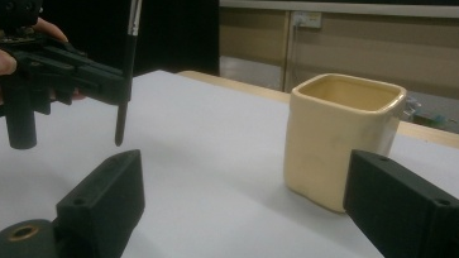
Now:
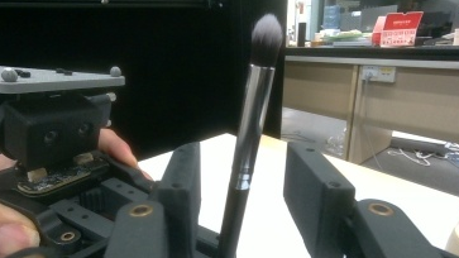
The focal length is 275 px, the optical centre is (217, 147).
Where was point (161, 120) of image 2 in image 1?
hidden
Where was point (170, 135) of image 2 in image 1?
hidden
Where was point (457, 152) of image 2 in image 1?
hidden
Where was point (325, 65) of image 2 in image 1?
[260, 11]
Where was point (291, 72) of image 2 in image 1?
[229, 20]
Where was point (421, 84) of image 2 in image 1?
[342, 29]
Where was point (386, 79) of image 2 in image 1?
[313, 24]
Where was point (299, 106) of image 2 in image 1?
[238, 55]
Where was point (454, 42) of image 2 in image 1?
out of view
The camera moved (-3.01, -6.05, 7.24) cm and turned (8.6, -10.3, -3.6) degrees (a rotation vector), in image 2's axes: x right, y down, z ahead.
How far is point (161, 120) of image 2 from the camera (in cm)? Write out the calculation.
Same point in image 1: hidden, so can't triangulate
Depth ≈ 137.0 cm
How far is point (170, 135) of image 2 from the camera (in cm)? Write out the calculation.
Same point in image 1: hidden, so can't triangulate
Depth ≈ 142.4 cm
